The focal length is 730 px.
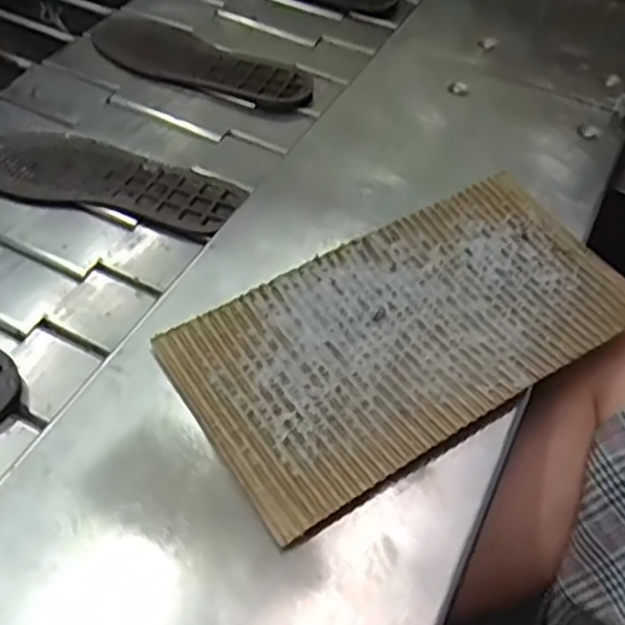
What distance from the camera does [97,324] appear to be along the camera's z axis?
1.745 ft

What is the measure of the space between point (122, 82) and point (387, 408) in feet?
1.51

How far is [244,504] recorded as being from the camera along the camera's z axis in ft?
1.31

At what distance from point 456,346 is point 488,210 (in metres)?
0.13

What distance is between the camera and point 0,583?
37.3cm

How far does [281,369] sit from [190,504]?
0.10 meters

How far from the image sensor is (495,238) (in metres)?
0.54

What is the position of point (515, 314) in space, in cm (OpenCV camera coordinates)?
(13.9, 0.2, 49.3)

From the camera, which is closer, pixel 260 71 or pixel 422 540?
pixel 422 540

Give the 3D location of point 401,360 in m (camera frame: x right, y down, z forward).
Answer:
(0.057, 0.031, 0.464)

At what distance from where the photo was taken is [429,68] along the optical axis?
2.228 ft

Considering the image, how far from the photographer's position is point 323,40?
786 millimetres

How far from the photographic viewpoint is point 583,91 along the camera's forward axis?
661 millimetres

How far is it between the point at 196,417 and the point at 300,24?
54.6 centimetres

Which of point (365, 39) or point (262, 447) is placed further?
point (365, 39)

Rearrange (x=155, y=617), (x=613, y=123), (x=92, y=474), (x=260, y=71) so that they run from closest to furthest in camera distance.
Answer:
(x=155, y=617)
(x=92, y=474)
(x=613, y=123)
(x=260, y=71)

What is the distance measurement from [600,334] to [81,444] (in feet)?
1.11

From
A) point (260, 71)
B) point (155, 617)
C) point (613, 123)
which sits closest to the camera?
point (155, 617)

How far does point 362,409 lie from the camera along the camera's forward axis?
439 mm

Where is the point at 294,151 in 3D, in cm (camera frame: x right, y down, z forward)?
(-1.5, -13.4, 60.2)

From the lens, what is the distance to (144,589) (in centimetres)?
37.4

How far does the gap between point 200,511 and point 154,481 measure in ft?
0.11

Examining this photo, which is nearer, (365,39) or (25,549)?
(25,549)
